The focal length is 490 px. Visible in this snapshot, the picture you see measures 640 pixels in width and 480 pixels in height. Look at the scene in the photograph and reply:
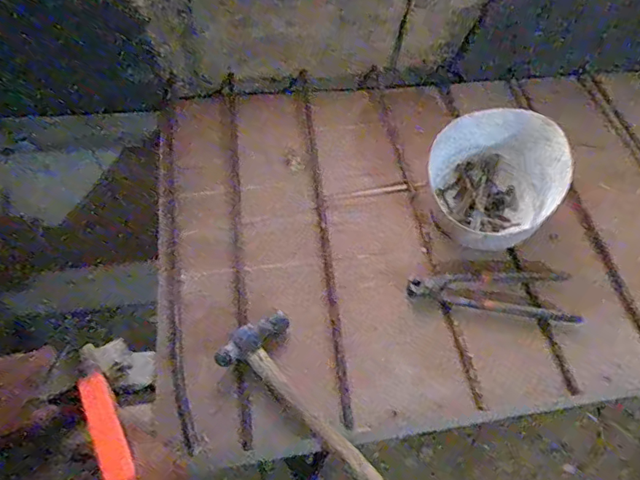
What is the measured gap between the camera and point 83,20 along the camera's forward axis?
23.81 inches

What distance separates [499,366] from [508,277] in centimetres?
12.8

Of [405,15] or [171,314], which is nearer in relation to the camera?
[171,314]

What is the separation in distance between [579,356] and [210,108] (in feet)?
2.197

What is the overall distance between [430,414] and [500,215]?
0.308m

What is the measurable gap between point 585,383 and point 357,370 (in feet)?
0.929

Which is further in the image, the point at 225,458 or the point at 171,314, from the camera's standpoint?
the point at 171,314

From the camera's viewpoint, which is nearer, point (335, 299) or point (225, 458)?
point (225, 458)

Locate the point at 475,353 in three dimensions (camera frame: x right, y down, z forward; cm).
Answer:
(19.4, 14.2, 61.0)

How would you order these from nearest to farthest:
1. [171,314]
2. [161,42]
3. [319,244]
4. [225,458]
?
[225,458], [171,314], [319,244], [161,42]

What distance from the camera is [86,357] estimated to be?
558 mm

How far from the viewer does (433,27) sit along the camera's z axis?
82.2cm

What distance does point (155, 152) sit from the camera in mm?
764

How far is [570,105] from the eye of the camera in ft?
2.913

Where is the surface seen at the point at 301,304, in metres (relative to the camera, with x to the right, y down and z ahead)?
(-0.024, 0.083, 0.635)

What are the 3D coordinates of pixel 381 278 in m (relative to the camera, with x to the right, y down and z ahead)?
(0.084, 0.053, 0.675)

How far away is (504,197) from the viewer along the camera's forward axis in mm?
728

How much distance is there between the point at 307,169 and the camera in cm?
76.5

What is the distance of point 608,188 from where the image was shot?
0.806 meters

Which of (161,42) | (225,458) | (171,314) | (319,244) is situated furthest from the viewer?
(161,42)

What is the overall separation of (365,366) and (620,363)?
1.078 feet

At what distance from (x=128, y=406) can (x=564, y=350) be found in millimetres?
543

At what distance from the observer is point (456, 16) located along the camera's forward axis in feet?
2.656
